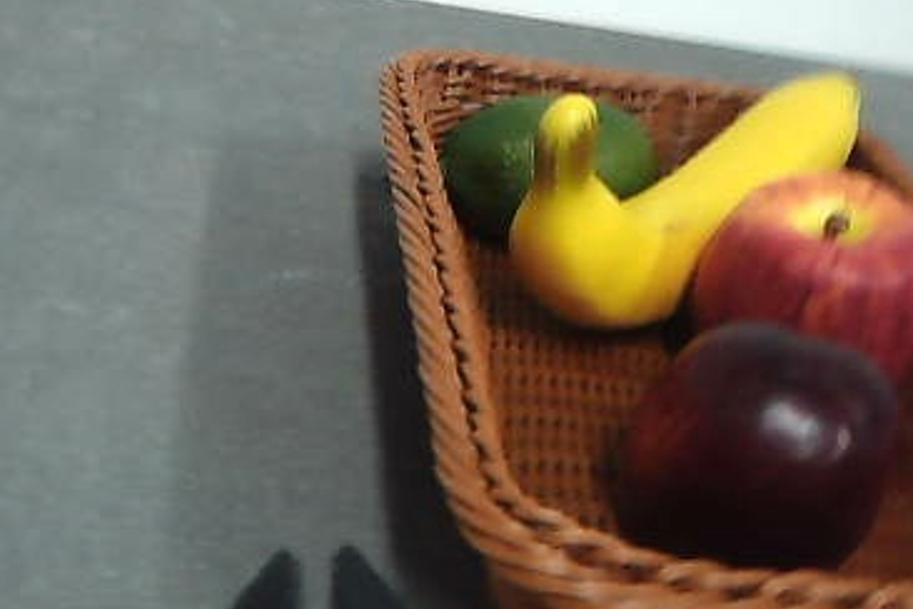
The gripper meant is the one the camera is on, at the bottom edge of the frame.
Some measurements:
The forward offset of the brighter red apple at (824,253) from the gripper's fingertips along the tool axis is 20.6 centimetres.
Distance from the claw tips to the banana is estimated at 23.9 centimetres.
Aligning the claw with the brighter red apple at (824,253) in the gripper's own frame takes 14.4 centimetres to the right and 2.8 centimetres down.
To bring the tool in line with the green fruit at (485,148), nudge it right.
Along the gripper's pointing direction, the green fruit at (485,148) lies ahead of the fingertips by 29.7 centimetres.
